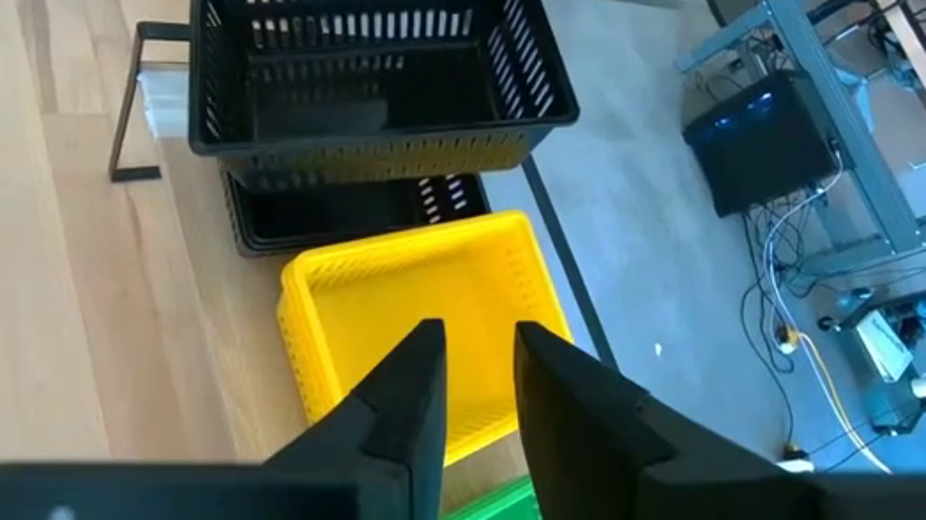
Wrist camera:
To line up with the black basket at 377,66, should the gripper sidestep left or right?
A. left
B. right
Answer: A. left
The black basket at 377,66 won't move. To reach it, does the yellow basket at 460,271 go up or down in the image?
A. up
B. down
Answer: A. up
